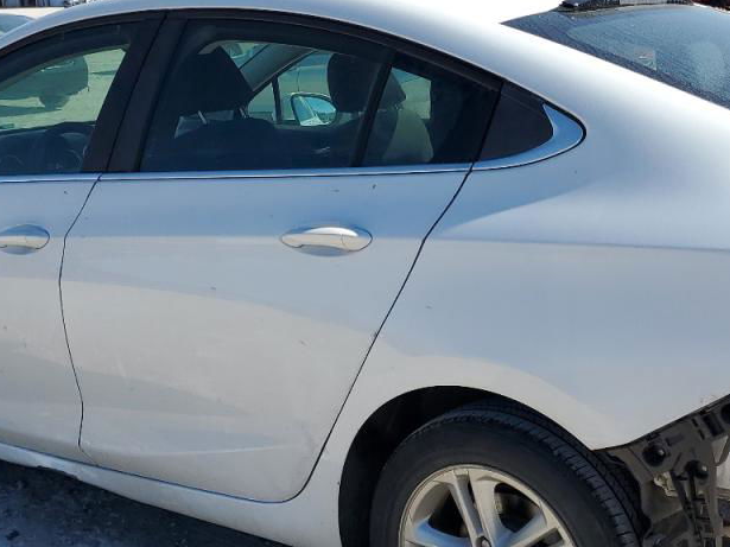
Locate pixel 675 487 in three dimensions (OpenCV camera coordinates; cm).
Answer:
(67, 46, 248)

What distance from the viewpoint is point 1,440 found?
3.89m

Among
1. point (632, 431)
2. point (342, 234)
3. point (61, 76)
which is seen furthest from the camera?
point (61, 76)

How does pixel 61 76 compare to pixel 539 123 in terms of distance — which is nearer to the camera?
pixel 539 123

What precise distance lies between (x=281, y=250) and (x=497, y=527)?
0.87 meters

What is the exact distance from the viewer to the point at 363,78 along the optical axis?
3069 millimetres

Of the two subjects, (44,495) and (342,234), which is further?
(44,495)

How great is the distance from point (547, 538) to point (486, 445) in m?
0.28

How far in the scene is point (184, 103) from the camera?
3409mm

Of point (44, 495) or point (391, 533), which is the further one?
point (44, 495)

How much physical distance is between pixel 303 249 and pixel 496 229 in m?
0.54

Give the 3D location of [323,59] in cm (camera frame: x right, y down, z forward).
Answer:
(-11, -57, 318)

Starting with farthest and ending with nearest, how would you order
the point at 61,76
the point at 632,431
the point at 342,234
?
the point at 61,76, the point at 342,234, the point at 632,431

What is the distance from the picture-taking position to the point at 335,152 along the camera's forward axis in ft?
10.00

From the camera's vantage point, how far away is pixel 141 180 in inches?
133

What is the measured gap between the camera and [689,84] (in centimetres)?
275

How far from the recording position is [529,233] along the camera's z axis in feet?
8.55

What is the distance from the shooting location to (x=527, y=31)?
2927 millimetres

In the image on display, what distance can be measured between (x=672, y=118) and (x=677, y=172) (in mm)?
152

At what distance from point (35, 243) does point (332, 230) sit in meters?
1.11

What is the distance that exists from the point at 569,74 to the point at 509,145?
0.70 feet

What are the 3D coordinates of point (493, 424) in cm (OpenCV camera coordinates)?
(29, 34, 266)

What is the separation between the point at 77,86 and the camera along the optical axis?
3.71 metres
